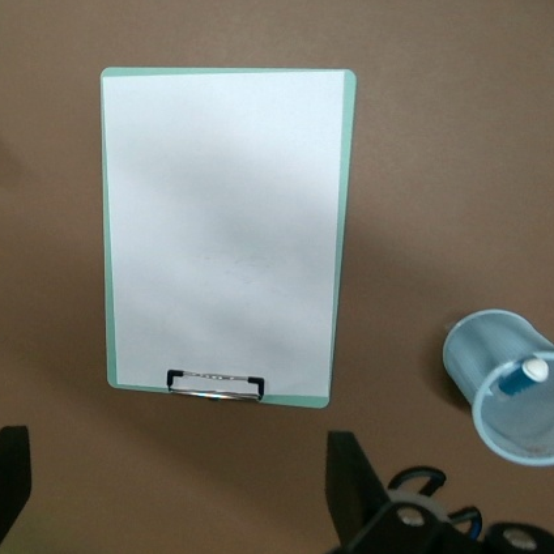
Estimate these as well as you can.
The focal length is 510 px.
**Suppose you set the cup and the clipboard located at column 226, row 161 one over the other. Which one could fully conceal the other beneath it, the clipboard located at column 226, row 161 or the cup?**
the clipboard

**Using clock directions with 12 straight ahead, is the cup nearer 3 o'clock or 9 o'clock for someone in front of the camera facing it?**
9 o'clock

